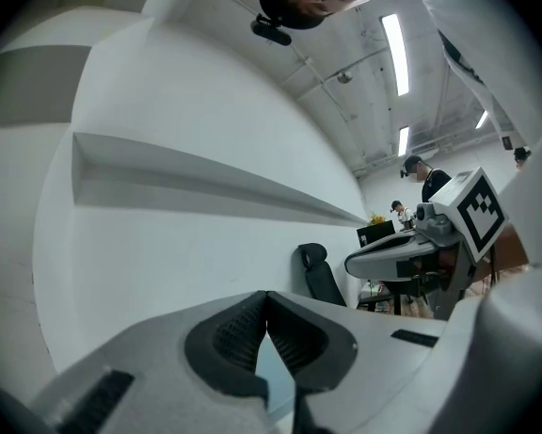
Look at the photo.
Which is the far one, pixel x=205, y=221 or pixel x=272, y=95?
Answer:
pixel x=272, y=95
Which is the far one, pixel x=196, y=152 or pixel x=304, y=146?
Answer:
pixel x=304, y=146
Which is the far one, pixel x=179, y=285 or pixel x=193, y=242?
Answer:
pixel x=193, y=242
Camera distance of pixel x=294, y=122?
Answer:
1.292 m
